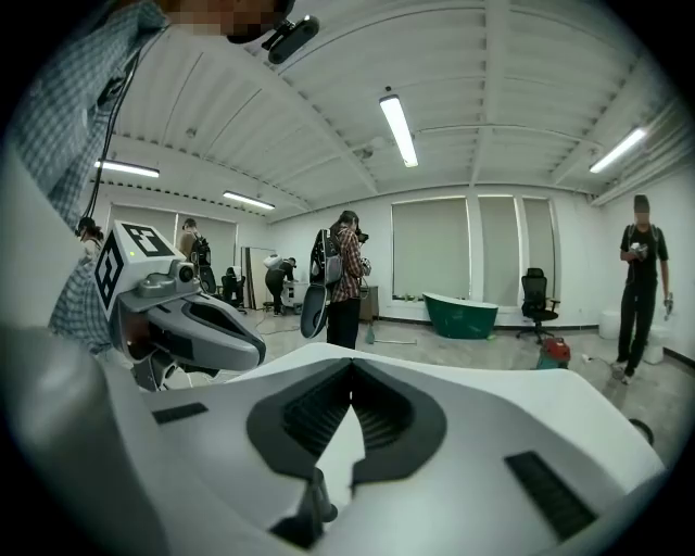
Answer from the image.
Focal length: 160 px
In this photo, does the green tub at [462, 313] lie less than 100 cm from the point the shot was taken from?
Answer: no
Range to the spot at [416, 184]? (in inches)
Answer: about 122.6 in
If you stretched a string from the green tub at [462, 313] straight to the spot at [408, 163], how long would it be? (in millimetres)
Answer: about 2473 mm
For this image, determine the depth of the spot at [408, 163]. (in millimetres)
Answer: about 2089 mm
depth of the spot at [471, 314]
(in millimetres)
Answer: about 2219 mm
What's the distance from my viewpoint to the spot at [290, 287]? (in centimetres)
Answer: about 410.1 cm
